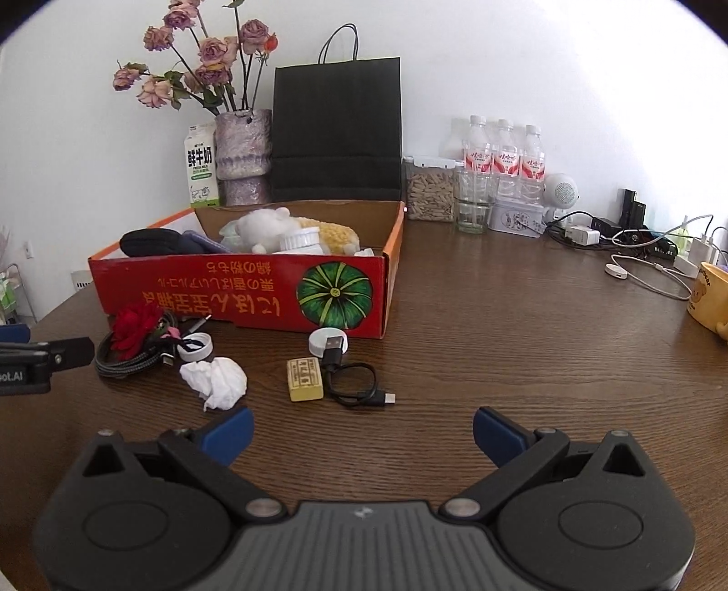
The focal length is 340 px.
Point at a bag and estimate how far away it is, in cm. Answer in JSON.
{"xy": [337, 116], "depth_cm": 54.6}
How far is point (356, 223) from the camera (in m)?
0.45
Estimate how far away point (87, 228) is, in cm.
84.1
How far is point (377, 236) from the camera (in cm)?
45.2
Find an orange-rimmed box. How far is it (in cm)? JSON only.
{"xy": [276, 292], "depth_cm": 26.0}
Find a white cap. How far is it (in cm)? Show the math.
Pixel: (307, 237)
Opposite edges: (281, 242), (319, 234)
Size in the image = √((319 - 281)² + (242 - 234)²) = 39 px
Physical size ≈ 3.6 cm
Depth = focal length · physical size / size in the image = 340 · 3.6 / 39 = 31.4 cm
